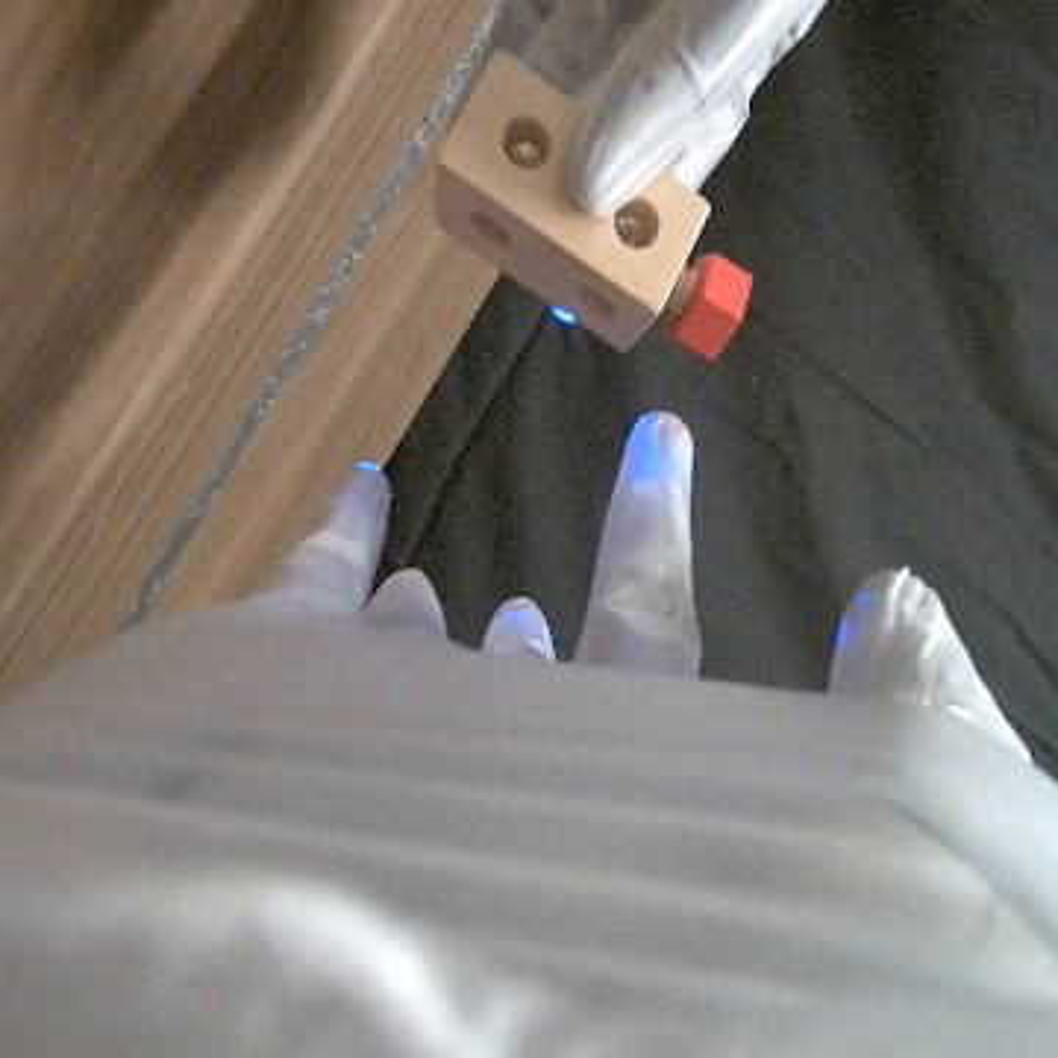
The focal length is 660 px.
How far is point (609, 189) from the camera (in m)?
0.146
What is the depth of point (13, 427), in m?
0.201
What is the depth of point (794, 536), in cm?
63.3
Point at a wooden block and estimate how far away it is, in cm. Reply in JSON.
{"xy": [527, 130], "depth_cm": 15.0}
